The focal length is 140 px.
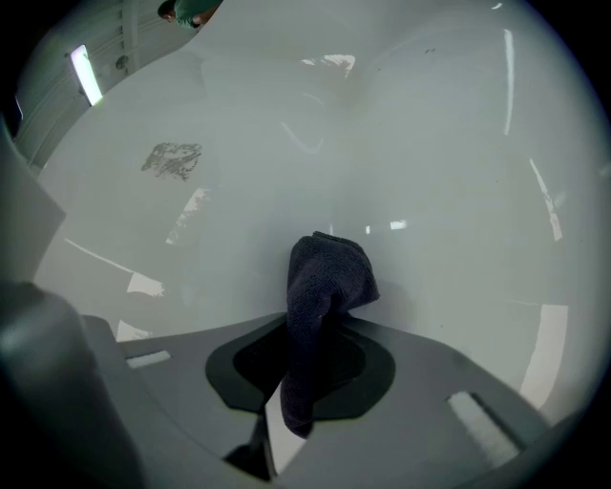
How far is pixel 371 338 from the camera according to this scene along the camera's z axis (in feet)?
0.201

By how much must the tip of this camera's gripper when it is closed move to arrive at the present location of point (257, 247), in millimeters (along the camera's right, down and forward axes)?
(-34, -48, 13)

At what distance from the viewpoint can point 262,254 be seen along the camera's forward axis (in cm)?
11.9

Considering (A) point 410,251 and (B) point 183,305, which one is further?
(A) point 410,251

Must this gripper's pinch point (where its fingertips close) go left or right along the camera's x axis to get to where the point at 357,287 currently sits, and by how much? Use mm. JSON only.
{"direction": "right", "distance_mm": 42}

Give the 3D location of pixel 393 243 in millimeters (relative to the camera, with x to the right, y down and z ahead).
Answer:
(85, 1, 127)

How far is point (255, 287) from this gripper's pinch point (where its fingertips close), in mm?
39

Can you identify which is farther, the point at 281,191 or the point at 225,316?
the point at 281,191

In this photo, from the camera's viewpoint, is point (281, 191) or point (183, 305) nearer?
point (183, 305)

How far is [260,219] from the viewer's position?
0.411 feet

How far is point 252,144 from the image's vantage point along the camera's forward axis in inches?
5.38

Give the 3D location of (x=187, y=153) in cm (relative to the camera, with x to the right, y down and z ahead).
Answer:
(-12.2, -9.2, 11.1)

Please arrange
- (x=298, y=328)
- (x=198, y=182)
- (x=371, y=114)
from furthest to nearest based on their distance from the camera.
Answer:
(x=371, y=114), (x=198, y=182), (x=298, y=328)

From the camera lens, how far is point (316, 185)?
14.8 centimetres

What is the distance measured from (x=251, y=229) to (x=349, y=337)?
0.354 feet

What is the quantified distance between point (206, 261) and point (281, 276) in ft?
0.208

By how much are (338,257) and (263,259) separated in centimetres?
6.4

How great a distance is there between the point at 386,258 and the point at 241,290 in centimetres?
13.1

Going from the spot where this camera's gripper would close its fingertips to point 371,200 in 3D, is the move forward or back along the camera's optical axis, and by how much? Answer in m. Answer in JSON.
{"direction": "forward", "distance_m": 0.028}

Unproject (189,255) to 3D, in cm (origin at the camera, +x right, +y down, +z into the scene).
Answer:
(-9.5, 1.1, 10.0)

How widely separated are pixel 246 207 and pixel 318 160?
9.8 cm

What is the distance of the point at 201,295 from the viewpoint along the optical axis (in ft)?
0.321

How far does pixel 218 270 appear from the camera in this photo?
10.6 cm

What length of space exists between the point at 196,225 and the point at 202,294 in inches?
2.25

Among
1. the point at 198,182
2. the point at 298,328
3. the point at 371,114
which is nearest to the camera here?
the point at 298,328

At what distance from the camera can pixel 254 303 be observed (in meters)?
0.111

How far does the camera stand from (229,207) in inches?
4.64
